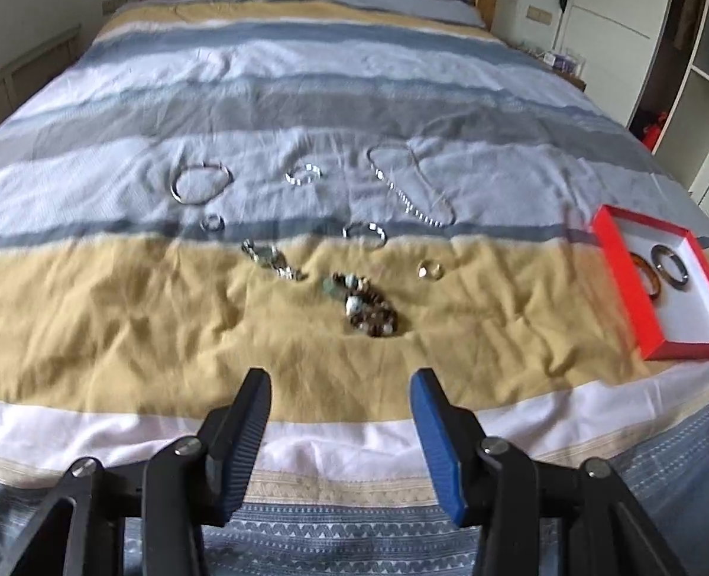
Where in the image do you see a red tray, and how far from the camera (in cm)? (620, 268), 33.6cm
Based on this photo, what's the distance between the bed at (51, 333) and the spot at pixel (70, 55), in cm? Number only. 209.3
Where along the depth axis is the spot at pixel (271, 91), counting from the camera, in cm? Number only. 53.9
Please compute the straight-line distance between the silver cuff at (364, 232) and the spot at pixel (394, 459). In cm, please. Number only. 20.6
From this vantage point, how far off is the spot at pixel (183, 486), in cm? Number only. 6.0
